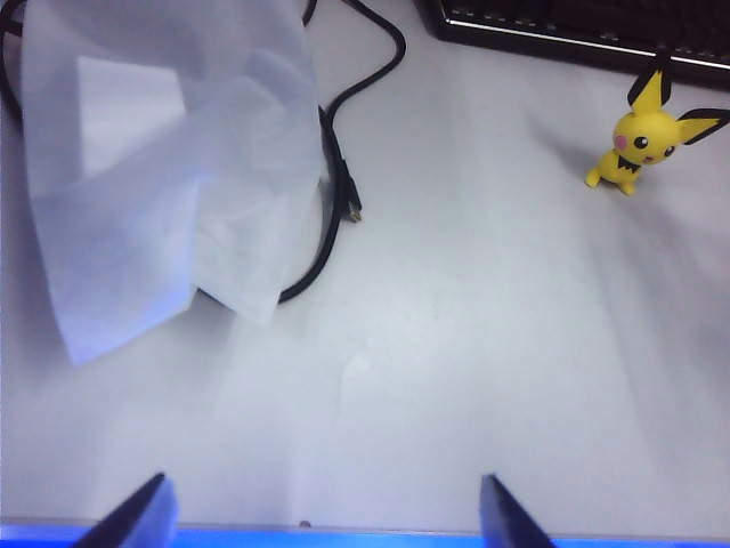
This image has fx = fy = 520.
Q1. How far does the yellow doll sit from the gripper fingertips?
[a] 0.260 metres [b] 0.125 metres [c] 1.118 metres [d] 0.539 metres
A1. a

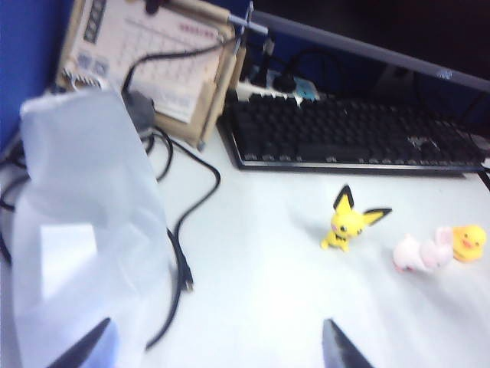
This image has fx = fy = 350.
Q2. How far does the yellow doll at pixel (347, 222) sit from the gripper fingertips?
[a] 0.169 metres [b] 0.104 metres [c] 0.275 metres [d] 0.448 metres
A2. c

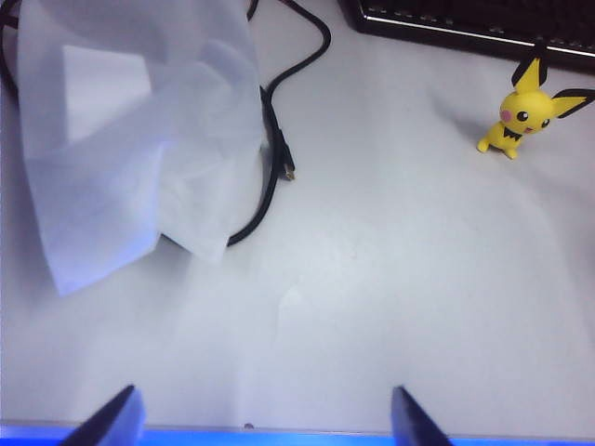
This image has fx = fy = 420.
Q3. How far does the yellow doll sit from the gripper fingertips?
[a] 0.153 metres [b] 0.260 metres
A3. b

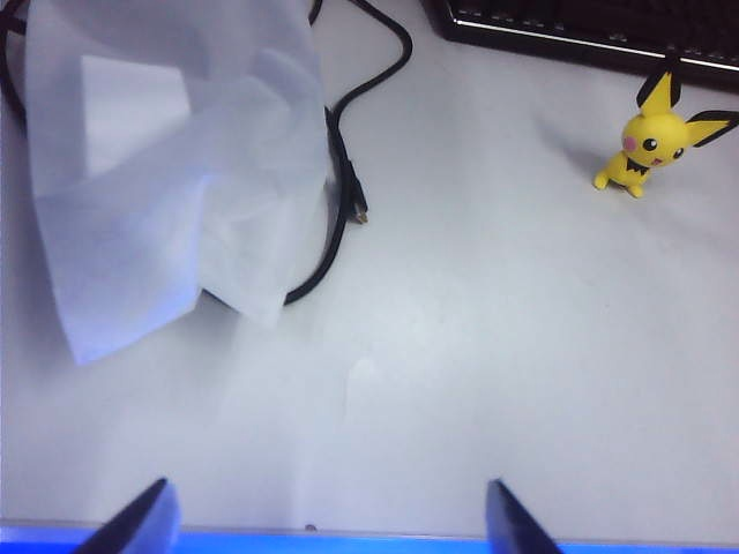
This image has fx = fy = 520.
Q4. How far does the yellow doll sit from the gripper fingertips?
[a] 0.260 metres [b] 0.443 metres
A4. a

